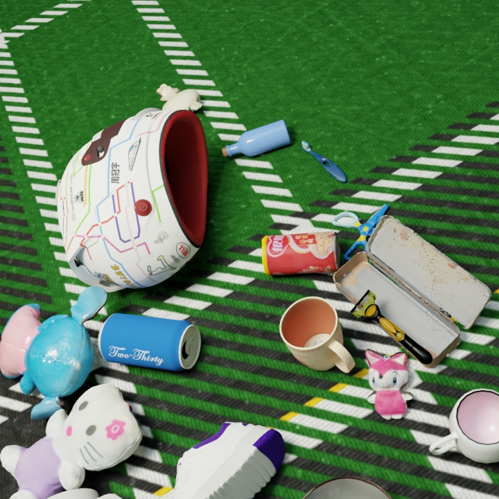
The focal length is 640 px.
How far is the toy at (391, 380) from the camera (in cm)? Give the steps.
Opposite edges: (392, 354), (396, 419)
Physical size ≈ 9.2 cm
Size in pixels = √((396 − 392)² + (419 − 354)²) = 65 px
Depth = focal length × physical size ÷ size in pixels = 640 × 9.2 ÷ 65 = 90.6 cm
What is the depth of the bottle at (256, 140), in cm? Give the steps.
Opposite edges: (223, 153), (288, 131)
Physical size ≈ 13.2 cm
Size in pixels = √((288 − 223)² + (153 − 131)²) = 69 px
Depth = focal length × physical size ÷ size in pixels = 640 × 13.2 ÷ 69 = 122.4 cm
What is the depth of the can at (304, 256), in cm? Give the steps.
Opposite edges: (261, 254), (339, 253)
Physical size ≈ 12.7 cm
Size in pixels = √((339 − 261)² + (254 − 253)²) = 78 px
Depth = focal length × physical size ÷ size in pixels = 640 × 12.7 ÷ 78 = 104.2 cm
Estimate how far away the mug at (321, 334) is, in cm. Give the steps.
Opposite edges: (299, 298), (325, 370)
Physical size ≈ 11.0 cm
Size in pixels = √((325 − 299)² + (370 − 298)²) = 77 px
Depth = focal length × physical size ÷ size in pixels = 640 × 11.0 ÷ 77 = 91.4 cm
